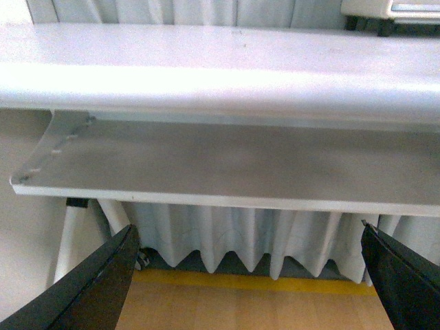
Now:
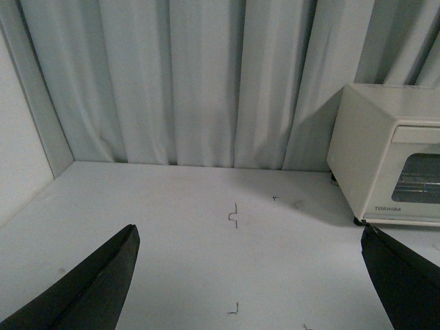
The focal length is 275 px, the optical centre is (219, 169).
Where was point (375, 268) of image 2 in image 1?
on the gripper
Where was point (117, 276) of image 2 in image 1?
on the gripper
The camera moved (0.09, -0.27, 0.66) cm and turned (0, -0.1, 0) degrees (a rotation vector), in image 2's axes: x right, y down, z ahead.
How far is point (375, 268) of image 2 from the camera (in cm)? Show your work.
In image 1: it moves with the camera, so can't triangulate
Depth ≈ 9.2 cm
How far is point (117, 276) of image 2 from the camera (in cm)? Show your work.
In image 1: it moves with the camera, so can't triangulate
Depth ≈ 8.3 cm
